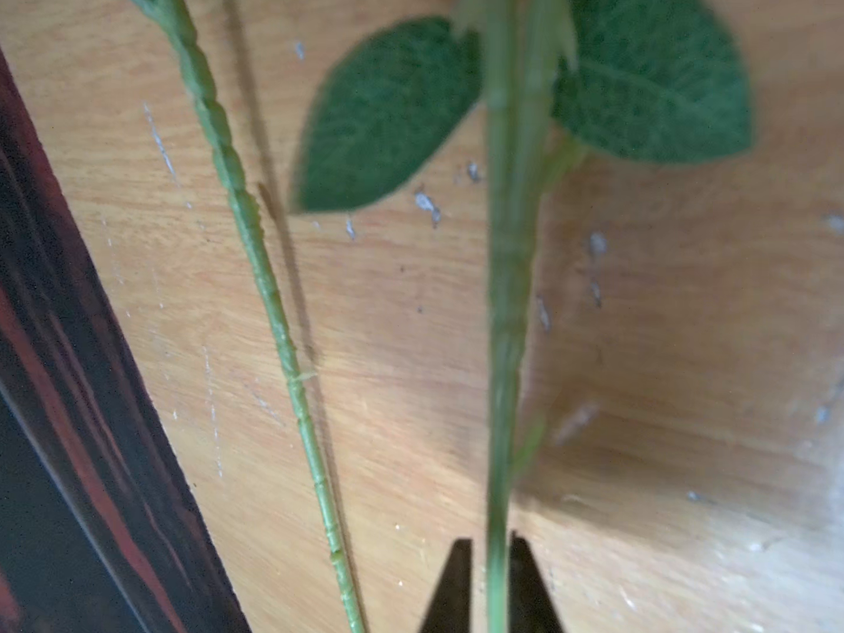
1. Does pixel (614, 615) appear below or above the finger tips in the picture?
below
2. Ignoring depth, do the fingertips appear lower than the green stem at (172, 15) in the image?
yes
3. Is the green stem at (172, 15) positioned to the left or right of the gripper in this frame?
left
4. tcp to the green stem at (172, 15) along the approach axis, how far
4.7 centimeters
